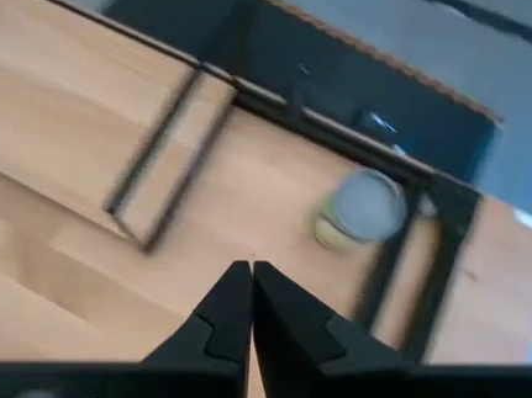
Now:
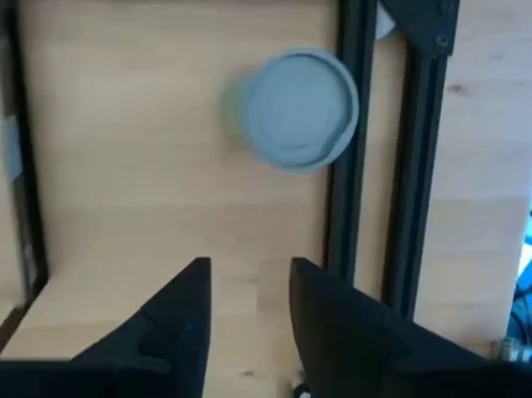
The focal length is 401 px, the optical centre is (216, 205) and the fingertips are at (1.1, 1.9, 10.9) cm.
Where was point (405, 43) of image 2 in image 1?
[440, 225]
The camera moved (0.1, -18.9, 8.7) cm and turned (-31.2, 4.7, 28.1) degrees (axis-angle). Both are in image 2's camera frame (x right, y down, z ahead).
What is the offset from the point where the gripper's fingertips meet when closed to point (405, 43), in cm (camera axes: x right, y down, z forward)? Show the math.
Same point in image 1: (440, 225)
Lens distortion: small
Without the rotation = (440, 225) rotated by (31.2, -4.7, -28.1) degrees = (363, -126)
Disparity in y = -126 - 43 = -169 px
Pixels from centre = -126 - 205 = -331 px
Depth = (focal length · move down - pixels from centre · move ahead) / disparity = (401 · (-18.9) - (-331) · 8.7) / (-169) = (-7578.9 - (-2879.7)) / (-169) = -4699.2 / (-169) = 27.8 cm
Right of the camera ≈ 13.3 cm
Down from the camera ≈ -11.4 cm
Offset = (right, down, depth) - fingertips = (13.3, -11.4, 27.8) - (1.1, 1.9, 10.9) = (12.2, -13.3, 16.9) cm
Would the fingertips close on that exact spot? no
